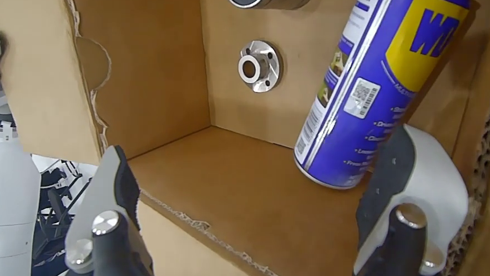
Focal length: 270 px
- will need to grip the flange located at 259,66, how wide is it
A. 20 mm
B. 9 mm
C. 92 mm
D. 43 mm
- D. 43 mm
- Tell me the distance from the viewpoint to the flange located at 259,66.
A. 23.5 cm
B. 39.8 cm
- A. 23.5 cm
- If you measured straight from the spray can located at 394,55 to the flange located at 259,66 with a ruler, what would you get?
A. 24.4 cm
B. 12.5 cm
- B. 12.5 cm
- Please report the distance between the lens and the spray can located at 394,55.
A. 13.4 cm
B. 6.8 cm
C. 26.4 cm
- A. 13.4 cm
